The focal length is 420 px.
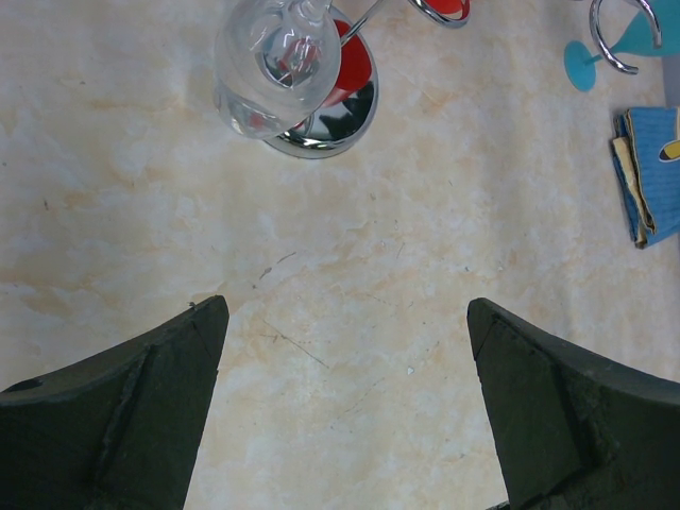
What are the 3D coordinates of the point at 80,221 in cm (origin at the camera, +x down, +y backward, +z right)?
(-2.4, -28.7, -18.5)

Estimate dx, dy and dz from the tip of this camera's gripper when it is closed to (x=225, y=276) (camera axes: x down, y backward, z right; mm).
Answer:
(-2, -183, -97)

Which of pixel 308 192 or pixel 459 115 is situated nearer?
pixel 308 192

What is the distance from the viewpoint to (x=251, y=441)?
0.332m

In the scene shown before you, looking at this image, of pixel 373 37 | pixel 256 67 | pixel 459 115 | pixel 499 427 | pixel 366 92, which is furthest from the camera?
pixel 459 115

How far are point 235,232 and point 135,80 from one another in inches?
5.35

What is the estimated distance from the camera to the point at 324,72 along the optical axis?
0.790ft

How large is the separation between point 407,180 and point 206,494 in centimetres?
33.2

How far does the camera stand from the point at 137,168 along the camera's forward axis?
30.7cm

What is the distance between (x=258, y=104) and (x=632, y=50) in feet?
1.795

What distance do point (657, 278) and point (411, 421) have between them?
52.1cm

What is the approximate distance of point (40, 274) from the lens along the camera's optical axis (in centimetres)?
27.4

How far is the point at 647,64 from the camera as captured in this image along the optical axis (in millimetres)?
699

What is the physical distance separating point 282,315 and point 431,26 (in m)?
0.360

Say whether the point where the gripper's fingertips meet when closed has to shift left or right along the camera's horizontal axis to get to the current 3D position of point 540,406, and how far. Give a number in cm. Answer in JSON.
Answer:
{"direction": "right", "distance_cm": 4.4}

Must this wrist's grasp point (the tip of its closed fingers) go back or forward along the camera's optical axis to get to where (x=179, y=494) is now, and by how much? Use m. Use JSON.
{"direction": "back", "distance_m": 0.040}

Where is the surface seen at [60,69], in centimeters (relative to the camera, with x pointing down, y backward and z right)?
(-13.1, -28.8, -20.0)

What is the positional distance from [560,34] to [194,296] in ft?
1.986

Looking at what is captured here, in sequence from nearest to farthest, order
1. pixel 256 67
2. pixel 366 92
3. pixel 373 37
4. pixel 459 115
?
pixel 256 67 → pixel 366 92 → pixel 373 37 → pixel 459 115

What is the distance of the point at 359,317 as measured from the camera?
1.278ft

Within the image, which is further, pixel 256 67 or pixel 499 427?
pixel 256 67

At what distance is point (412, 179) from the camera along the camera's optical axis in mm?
432

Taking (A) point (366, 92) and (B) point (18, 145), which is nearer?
(B) point (18, 145)

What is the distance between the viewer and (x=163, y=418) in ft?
0.328

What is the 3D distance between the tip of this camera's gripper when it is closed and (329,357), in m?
0.234

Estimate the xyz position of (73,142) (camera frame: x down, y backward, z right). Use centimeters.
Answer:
(-7.9, -28.9, -19.1)

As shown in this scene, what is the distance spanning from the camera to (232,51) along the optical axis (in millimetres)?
219
